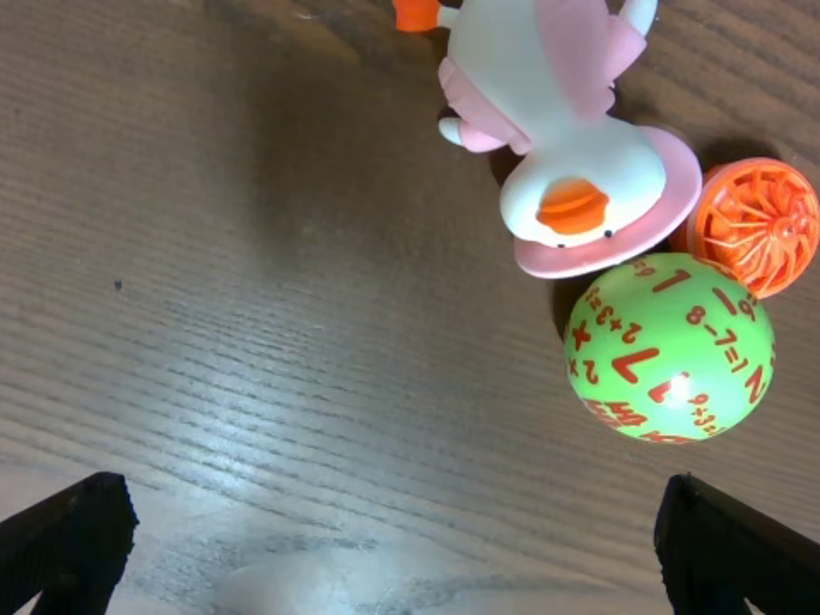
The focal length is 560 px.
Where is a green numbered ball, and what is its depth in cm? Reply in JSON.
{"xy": [667, 335], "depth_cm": 16.6}
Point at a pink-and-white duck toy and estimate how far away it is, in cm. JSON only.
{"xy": [603, 185], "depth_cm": 16.7}
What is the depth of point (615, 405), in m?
0.180
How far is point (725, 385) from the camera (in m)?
0.164
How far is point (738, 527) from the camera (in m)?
0.074
